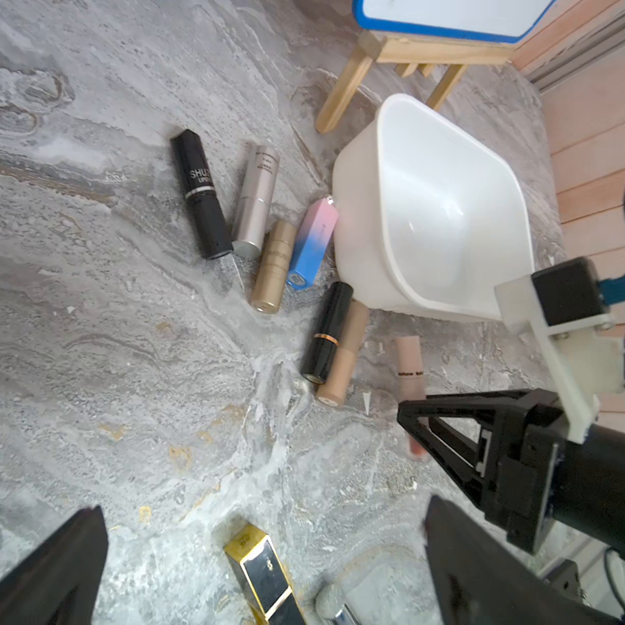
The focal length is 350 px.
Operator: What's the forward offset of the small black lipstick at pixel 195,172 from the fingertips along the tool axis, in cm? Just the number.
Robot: 17.3
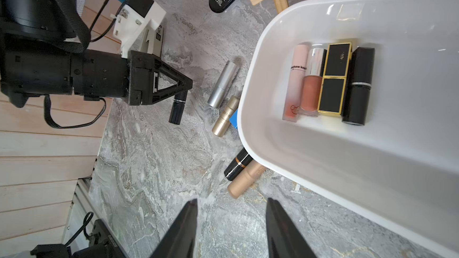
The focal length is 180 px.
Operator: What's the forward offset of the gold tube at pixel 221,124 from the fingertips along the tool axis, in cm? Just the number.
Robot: 18.0
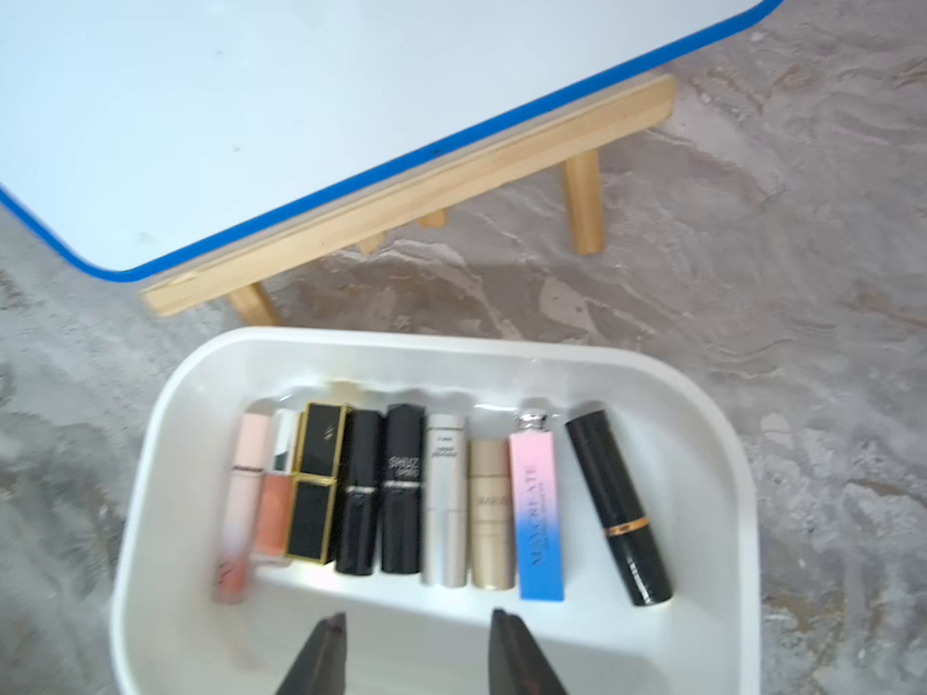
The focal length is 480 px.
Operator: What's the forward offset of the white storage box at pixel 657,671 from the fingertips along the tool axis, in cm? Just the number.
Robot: 6.9
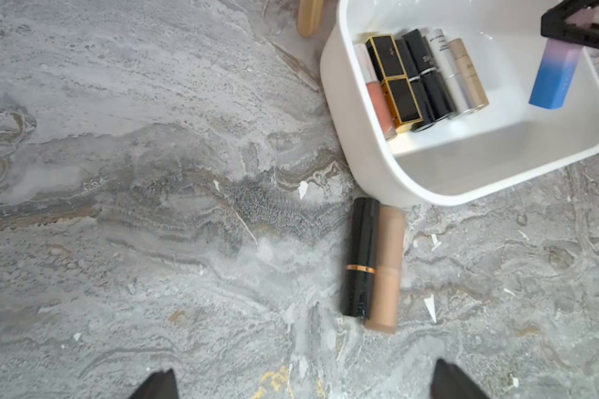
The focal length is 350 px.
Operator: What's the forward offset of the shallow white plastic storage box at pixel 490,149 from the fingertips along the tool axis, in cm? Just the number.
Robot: 23.9
